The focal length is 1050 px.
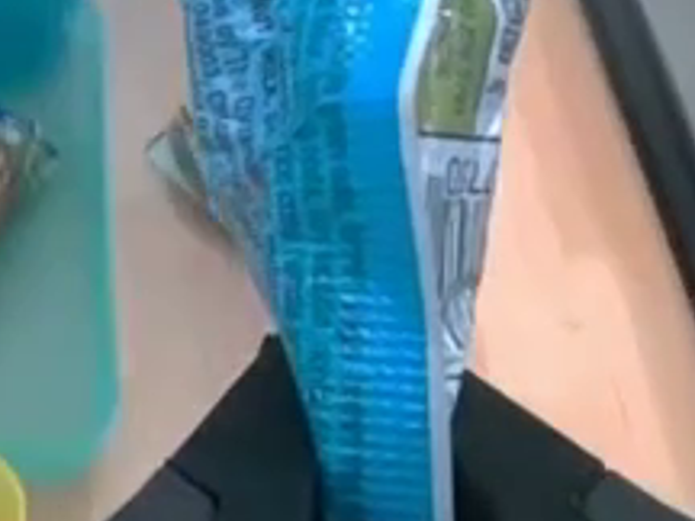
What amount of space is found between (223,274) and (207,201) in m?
0.033

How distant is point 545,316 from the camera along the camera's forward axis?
1.486 ft

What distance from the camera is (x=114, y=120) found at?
453mm

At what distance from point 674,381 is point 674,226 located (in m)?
0.075

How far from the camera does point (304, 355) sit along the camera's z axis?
0.080 meters

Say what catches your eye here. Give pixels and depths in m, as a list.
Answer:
- blue bar (349,107): 0.077 m

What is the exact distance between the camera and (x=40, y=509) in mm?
366

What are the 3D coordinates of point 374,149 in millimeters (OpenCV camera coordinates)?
(2, -8, 77)

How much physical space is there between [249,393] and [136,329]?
327mm

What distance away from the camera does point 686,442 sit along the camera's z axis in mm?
440

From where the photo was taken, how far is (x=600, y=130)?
0.511m

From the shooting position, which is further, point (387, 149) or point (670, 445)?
point (670, 445)

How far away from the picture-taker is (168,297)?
1.369 feet

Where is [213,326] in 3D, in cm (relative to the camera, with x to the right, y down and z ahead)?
(-5.5, 2.6, 41.5)

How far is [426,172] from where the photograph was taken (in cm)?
7.9

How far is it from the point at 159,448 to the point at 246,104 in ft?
1.048
